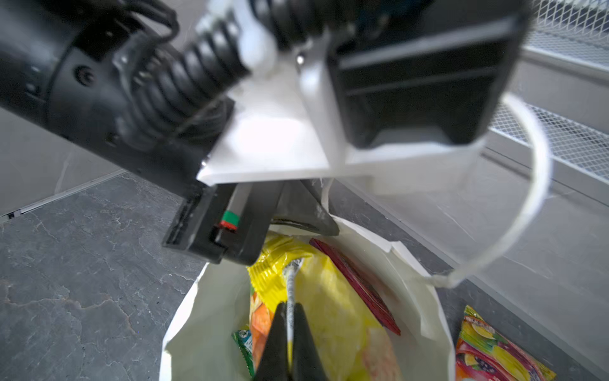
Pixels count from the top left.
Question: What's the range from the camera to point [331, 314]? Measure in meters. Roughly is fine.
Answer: 0.10

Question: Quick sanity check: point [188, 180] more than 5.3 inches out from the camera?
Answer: nope

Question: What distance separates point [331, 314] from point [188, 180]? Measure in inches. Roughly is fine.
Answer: 3

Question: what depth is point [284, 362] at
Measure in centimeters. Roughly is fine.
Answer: 6

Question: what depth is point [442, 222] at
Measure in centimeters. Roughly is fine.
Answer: 46

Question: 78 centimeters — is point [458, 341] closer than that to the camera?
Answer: yep

